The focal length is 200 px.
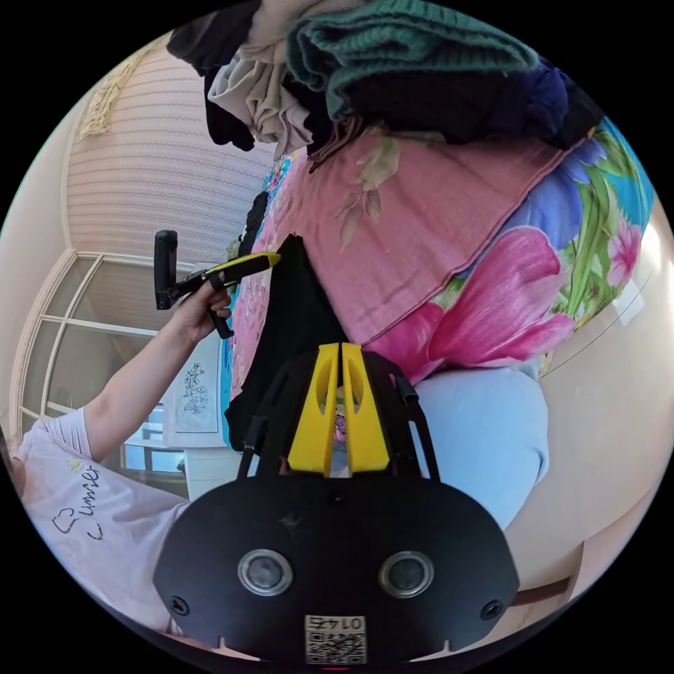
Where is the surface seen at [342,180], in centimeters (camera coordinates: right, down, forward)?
(0.7, -25.3, 24.4)

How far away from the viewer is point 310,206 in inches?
13.02

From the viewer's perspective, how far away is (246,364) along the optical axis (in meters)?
0.686

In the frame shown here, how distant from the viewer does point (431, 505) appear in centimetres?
4.0

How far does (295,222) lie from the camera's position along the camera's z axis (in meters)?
0.408

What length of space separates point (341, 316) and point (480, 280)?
5.72 inches

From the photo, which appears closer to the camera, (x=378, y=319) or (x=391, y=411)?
(x=391, y=411)

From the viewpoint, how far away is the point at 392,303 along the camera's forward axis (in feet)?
0.572

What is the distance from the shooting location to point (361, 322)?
19.9cm

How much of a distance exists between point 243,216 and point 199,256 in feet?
2.545

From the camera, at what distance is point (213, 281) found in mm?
268

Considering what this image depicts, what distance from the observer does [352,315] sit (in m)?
0.208

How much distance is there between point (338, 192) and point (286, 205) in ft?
1.152

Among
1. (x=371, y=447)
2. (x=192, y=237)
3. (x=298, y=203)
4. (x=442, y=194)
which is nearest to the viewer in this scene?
(x=371, y=447)

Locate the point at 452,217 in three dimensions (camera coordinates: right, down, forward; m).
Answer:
(0.088, -0.097, 0.118)

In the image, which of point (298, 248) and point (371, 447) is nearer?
point (371, 447)

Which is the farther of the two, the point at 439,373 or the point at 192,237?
the point at 192,237

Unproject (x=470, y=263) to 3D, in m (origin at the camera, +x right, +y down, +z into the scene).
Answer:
(0.096, -0.058, 0.117)

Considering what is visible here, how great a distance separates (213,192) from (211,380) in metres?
1.827

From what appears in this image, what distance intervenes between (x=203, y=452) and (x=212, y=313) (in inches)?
69.25

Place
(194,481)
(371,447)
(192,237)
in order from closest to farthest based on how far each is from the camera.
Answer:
(371,447) → (194,481) → (192,237)

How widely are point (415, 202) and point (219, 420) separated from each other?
190.4 centimetres

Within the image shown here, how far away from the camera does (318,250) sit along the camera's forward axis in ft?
0.895
